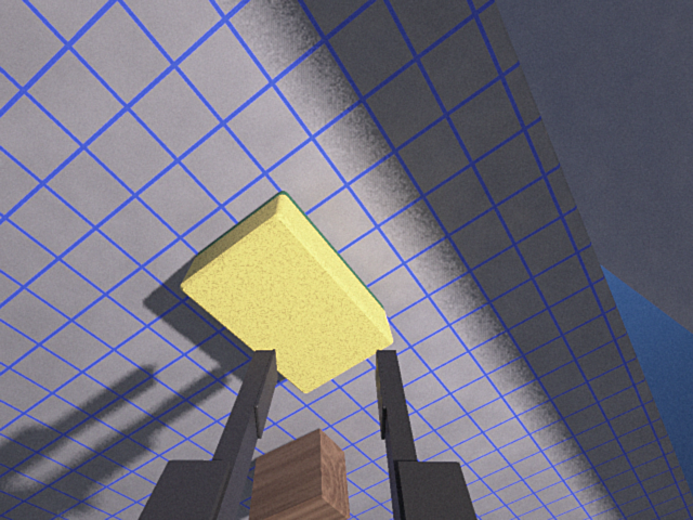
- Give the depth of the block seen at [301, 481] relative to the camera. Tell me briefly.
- 0.289m or so.
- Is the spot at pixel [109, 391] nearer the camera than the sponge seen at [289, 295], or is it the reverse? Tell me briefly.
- Going with the sponge seen at [289, 295].
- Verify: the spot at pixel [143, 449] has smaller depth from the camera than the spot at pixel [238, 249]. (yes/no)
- no
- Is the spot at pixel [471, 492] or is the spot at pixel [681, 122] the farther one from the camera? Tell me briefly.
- The spot at pixel [681, 122] is farther.
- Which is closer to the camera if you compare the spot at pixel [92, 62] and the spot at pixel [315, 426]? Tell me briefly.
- That would be the spot at pixel [92, 62].
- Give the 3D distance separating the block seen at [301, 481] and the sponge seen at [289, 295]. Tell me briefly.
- My estimate is 0.170m.
